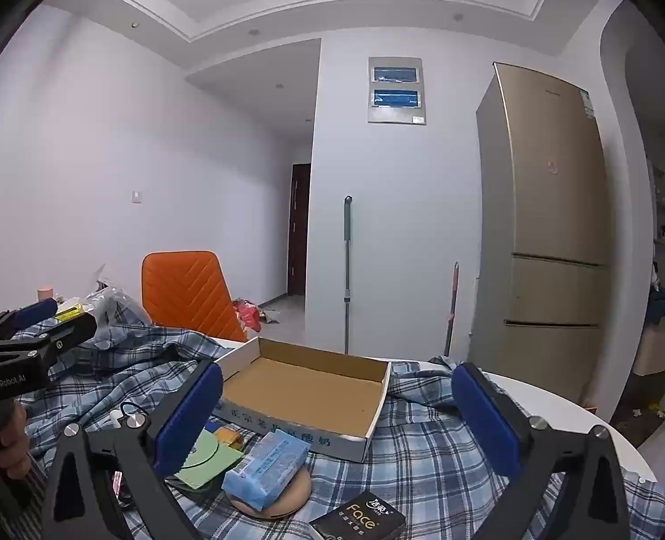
**Question:** The spot at 321,88 — depth (inches)? Format: JSON
**Answer:** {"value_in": 55.5}

**Question:** In terms of distance from the camera, by what margin does the spot at 506,135 exceed the spot at 328,356 (inches)? Format: JSON
**Answer:** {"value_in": 14.7}

**Question:** Work out how far the spot at 171,349 is from the camera's viewpoint. Report lengths in inches. Format: JSON
**Answer:** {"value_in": 15.0}

**Question:** Tell which is farther away: the spot at 360,468 or the spot at 311,223. Format: JSON
**Answer:** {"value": "spot at 311,223"}

**Question:** Depth of the spot at 189,92 from the viewer (inches)? Format: JSON
**Answer:** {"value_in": 71.6}

**Question:** I'm wondering how far the spot at 311,223 is from the spot at 171,349. Report lengths in inches. Format: JSON
**Answer:** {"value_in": 47.2}

